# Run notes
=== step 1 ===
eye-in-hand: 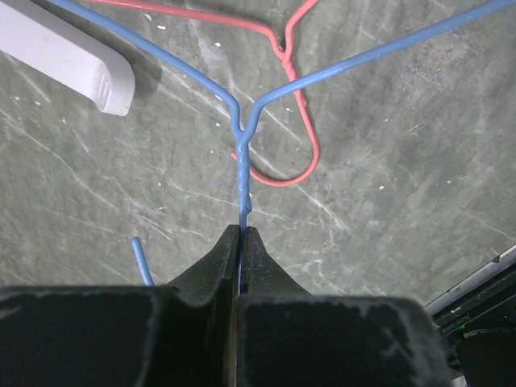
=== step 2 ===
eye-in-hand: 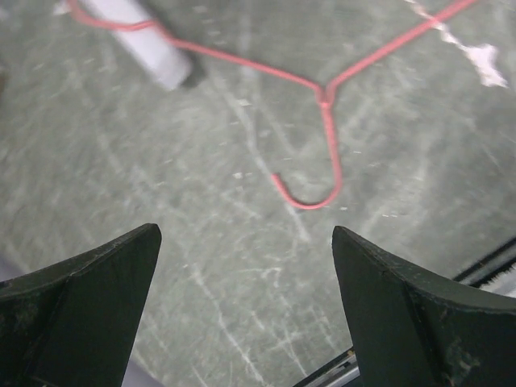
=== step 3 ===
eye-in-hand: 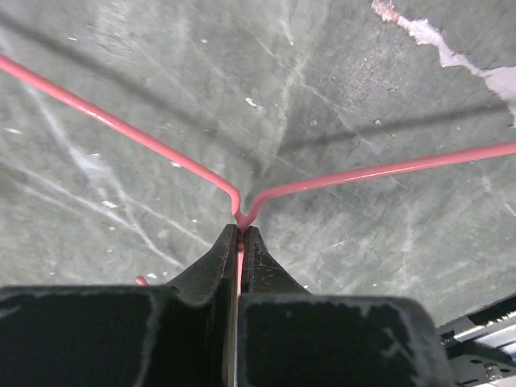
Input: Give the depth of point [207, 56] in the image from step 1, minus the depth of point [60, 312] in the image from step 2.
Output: 111 mm.
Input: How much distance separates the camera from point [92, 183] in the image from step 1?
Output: Around 272 mm.
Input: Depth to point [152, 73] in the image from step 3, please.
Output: Around 115 mm.
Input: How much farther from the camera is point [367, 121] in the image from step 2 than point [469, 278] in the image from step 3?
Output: 66 mm.
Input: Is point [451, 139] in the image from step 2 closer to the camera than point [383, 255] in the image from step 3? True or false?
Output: False.
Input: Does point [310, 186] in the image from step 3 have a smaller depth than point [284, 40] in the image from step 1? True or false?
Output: True.
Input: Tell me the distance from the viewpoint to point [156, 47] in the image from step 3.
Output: Around 108 mm.
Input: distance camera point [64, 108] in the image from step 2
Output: Around 319 mm.
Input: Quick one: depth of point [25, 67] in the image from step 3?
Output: Around 116 mm.
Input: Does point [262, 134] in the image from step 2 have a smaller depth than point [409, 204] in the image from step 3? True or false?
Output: False.
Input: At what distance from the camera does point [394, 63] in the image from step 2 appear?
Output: Around 241 mm.
